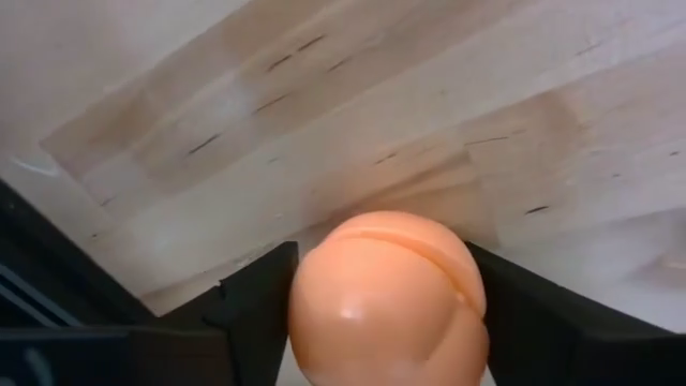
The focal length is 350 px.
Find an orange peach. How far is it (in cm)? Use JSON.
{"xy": [387, 300], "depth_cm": 7.4}
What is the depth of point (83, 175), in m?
0.13
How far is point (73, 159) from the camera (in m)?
0.12
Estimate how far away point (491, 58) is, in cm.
7.9
